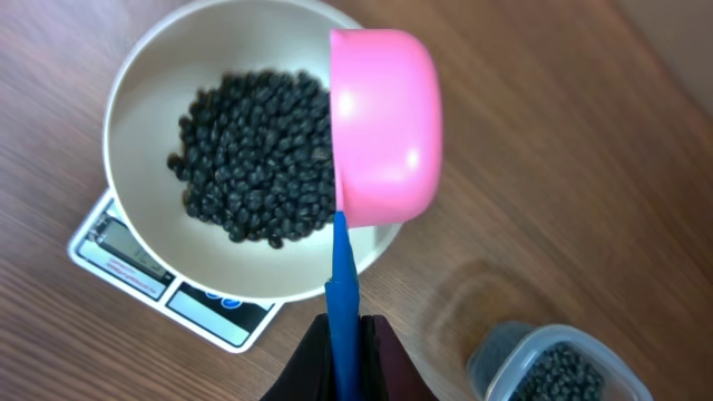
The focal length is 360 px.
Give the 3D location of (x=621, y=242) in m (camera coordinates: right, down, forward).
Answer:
(0.290, 0.046, 0.386)

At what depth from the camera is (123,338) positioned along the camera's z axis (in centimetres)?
28.5

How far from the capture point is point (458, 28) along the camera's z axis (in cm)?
32.3

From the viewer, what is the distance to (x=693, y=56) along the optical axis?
0.356 meters

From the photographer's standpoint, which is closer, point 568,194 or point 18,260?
point 18,260

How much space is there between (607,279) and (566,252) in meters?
0.065

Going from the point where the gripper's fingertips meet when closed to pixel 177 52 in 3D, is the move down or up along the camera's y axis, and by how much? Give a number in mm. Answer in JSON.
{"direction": "up", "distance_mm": 116}

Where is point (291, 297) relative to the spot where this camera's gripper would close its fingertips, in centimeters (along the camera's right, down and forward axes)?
(-3.5, 2.2, 11.3)

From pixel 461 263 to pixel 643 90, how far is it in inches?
10.55

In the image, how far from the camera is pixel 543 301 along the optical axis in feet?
1.217

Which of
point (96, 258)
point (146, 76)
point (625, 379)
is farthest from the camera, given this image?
point (625, 379)

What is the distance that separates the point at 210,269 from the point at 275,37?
146mm

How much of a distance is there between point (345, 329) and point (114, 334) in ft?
0.961

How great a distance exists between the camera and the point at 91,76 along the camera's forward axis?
0.263 metres

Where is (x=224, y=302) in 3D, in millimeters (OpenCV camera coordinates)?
(-100, 80, 280)

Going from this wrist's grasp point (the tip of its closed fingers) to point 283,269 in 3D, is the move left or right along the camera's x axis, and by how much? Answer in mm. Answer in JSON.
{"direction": "left", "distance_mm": 45}

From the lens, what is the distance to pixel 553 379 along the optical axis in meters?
0.332

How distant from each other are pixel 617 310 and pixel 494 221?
19.1cm

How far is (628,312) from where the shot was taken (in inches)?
15.65

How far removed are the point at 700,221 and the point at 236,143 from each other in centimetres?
50.7

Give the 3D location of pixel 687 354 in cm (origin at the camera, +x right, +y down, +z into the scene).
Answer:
(39.5, 18.3, 42.3)

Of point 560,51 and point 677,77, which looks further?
point 677,77

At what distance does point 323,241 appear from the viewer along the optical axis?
260 mm

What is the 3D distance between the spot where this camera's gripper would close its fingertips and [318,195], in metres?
0.166

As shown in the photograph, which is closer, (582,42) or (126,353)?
(126,353)

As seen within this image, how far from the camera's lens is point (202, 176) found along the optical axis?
0.231 metres

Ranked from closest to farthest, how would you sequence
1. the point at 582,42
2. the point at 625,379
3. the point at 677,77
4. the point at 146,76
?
the point at 146,76 < the point at 625,379 < the point at 582,42 < the point at 677,77
